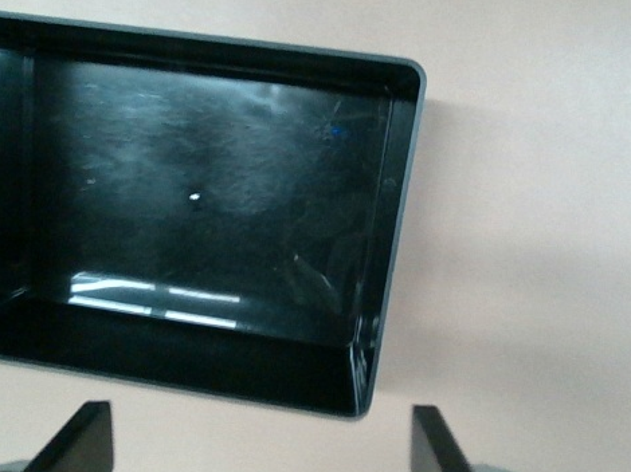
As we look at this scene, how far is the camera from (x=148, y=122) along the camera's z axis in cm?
41.7

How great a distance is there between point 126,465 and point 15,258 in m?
0.23

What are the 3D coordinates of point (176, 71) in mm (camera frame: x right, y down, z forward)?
(-111, -131, 408)

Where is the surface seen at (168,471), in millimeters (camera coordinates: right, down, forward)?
(-142, 227, 496)

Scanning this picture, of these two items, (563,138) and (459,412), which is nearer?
(563,138)

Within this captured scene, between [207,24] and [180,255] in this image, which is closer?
[207,24]

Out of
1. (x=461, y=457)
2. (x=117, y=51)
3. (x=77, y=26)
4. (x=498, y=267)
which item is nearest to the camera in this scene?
(x=461, y=457)

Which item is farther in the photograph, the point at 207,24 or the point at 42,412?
the point at 42,412

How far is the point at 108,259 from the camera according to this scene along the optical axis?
0.44m

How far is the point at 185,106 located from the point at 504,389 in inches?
14.30

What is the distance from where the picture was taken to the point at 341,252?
0.43m

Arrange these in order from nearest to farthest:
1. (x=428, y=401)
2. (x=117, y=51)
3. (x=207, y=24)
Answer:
1. (x=117, y=51)
2. (x=207, y=24)
3. (x=428, y=401)

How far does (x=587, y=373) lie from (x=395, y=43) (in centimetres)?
32.3

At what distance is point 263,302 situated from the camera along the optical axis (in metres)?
0.44

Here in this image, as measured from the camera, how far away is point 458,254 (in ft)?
1.44

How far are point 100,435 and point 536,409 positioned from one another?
0.42 meters

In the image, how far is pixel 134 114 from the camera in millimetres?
416

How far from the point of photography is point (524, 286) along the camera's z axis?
440mm

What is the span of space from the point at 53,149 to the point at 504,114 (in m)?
0.37

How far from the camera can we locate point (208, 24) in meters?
0.41

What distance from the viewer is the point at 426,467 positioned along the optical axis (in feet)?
0.43

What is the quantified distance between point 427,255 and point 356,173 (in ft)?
0.31

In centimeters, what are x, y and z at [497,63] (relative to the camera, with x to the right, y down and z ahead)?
(14.1, -13.4, 40.5)
